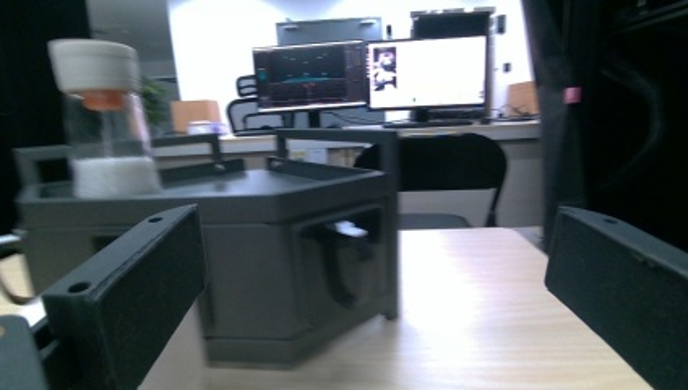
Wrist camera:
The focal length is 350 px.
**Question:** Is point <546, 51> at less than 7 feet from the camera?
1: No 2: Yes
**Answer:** 2

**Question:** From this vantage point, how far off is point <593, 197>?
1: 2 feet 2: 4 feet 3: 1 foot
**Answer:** 2

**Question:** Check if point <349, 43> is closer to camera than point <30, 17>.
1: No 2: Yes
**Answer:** 1

